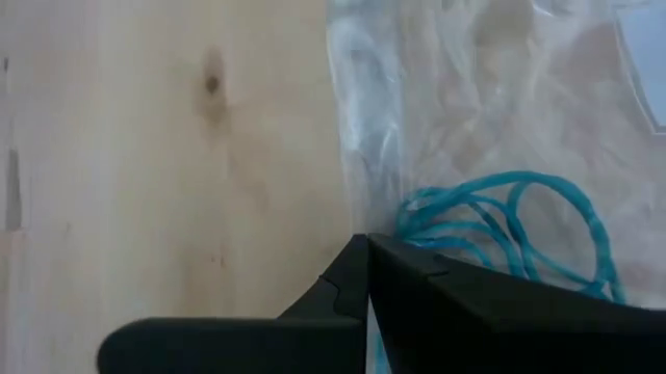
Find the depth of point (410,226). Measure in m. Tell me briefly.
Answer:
Point (410,226) sits 0.109 meters from the camera.
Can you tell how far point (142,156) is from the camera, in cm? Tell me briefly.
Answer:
Point (142,156) lies at roughly 11.3 centimeters from the camera.
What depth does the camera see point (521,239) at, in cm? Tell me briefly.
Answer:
Point (521,239) appears at a camera distance of 10.9 centimeters.
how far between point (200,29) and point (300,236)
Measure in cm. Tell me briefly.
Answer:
As the crow flies, point (200,29) to point (300,236) is 8.1 centimeters.
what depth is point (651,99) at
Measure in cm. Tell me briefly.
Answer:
Point (651,99) is at a depth of 11.5 centimeters.
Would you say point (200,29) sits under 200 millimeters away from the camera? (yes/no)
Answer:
Yes.
